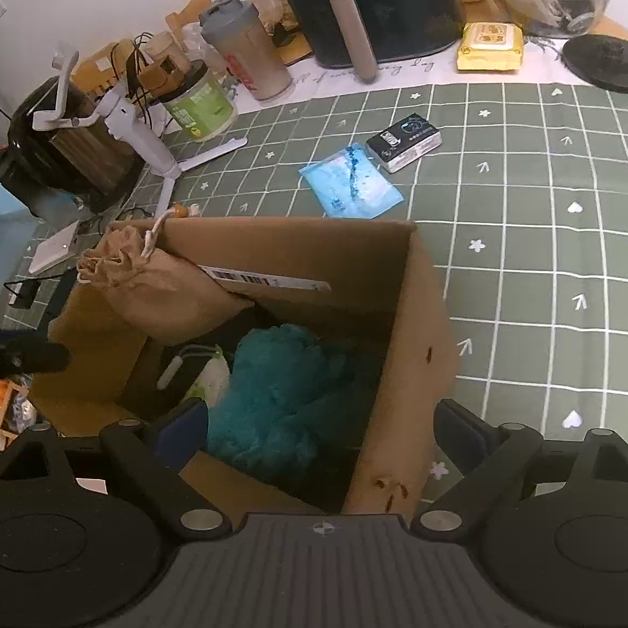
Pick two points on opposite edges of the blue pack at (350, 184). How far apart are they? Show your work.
Actual size ≈ 7.2 cm
Edge pixels: (321, 204), (376, 168)
Apparent size = √((376 - 321)² + (204 - 168)²) = 66 px
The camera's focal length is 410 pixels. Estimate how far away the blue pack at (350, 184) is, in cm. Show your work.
Depth = focal length · actual size / apparent size = 410 · 7.2 / 66 = 44.7 cm
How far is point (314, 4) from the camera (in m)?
0.474
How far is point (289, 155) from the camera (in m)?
0.525
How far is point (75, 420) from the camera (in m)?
0.256
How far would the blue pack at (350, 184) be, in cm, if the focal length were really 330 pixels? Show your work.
Depth = focal length · actual size / apparent size = 330 · 7.2 / 66 = 36.0 cm
